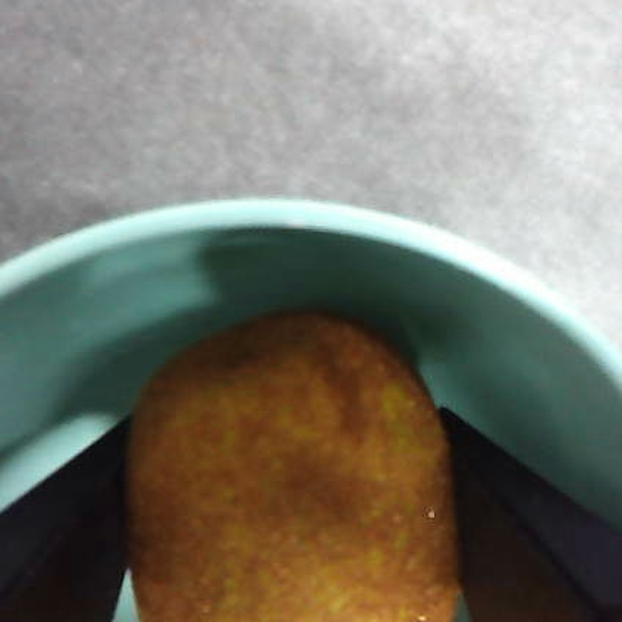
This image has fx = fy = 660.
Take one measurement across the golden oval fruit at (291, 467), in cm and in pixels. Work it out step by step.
True span ≈ 4.8 cm
Edge pixels: (126, 467), (449, 467)
Span in pixels = 449 − 126 = 323 px
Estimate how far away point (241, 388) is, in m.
0.10
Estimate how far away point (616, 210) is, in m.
0.14
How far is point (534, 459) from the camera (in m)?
0.11
